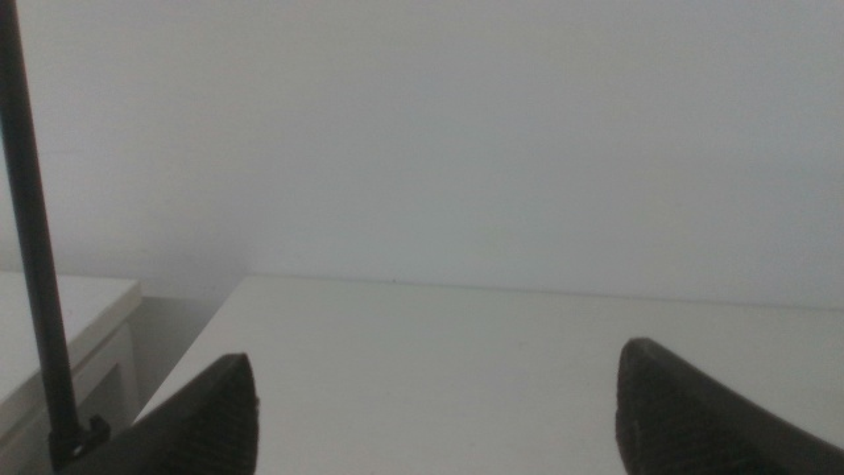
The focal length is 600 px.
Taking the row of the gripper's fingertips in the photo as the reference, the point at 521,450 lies below it.
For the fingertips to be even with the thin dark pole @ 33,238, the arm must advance 10.4 inches.
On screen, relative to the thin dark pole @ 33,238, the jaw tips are lower.
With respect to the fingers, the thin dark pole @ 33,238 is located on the left.
